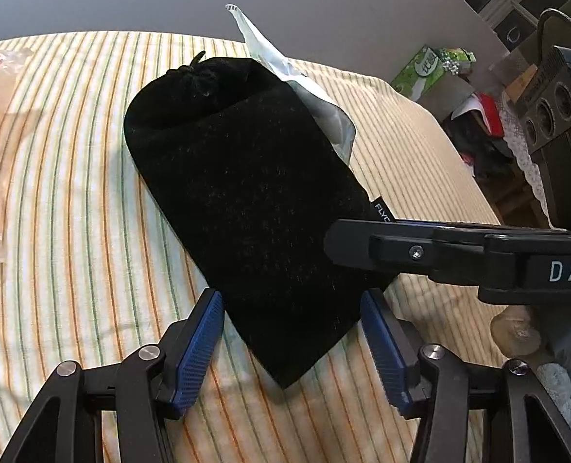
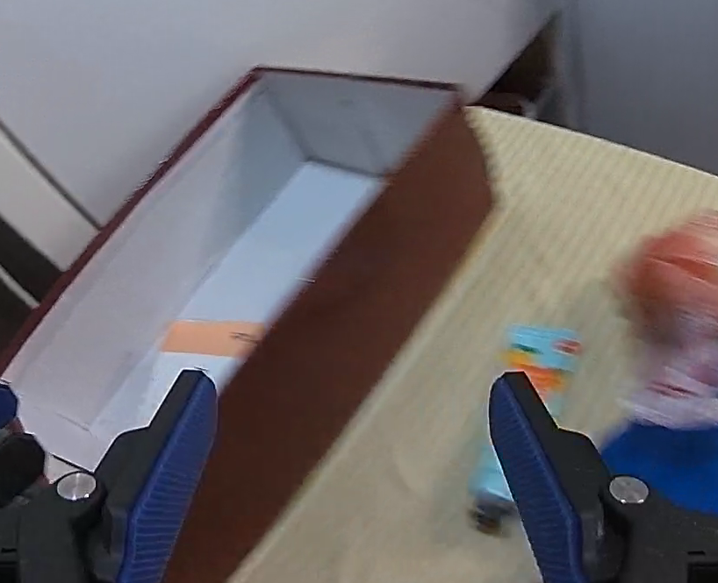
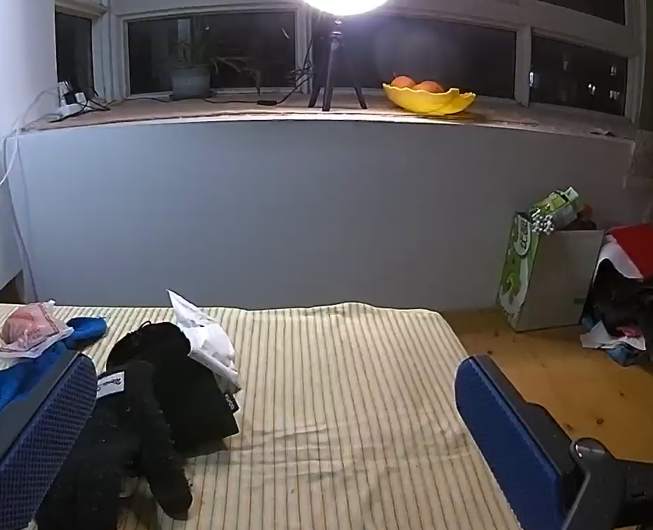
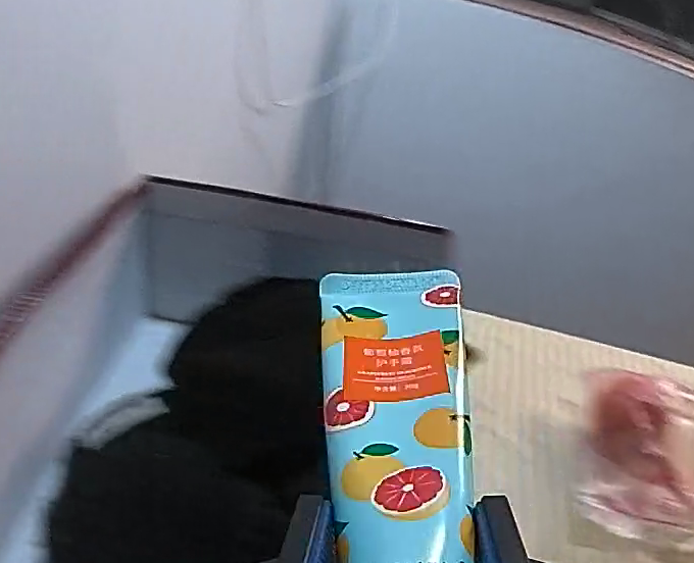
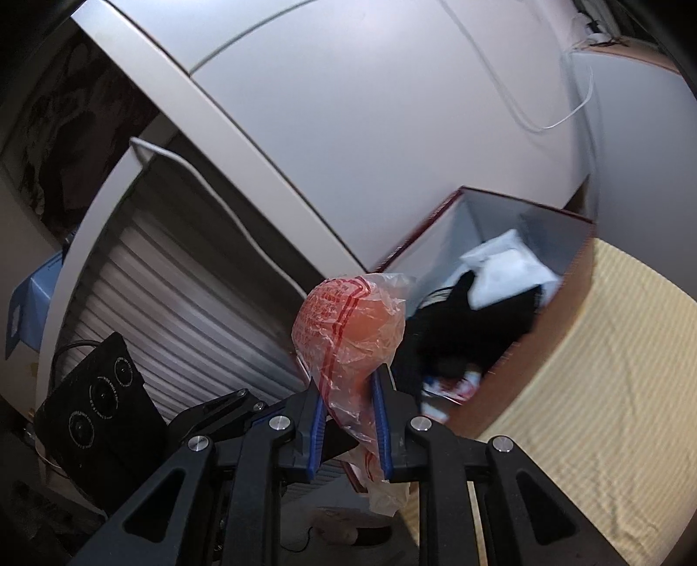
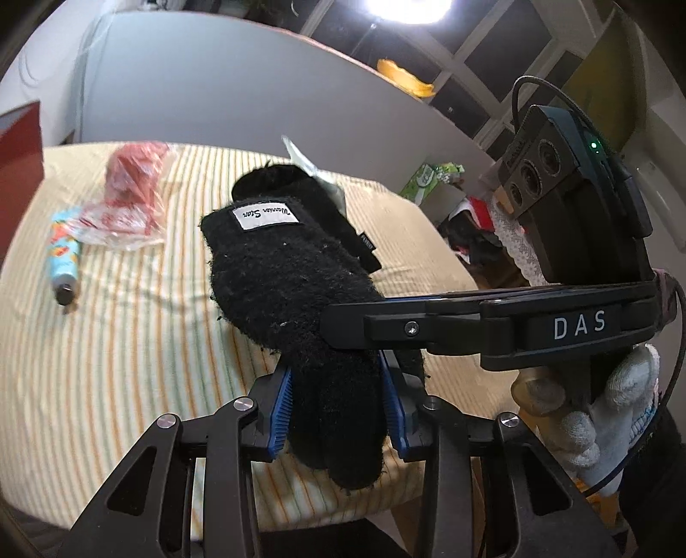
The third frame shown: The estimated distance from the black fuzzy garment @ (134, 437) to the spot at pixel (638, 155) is 112.9 centimeters.
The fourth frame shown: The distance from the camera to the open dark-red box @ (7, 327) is 23.2 centimeters.
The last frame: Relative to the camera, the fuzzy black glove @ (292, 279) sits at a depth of 12.3 centimeters.
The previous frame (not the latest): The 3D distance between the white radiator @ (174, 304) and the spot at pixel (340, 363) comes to 41.8 centimeters.
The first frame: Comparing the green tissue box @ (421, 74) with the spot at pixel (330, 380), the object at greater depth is the green tissue box @ (421, 74).
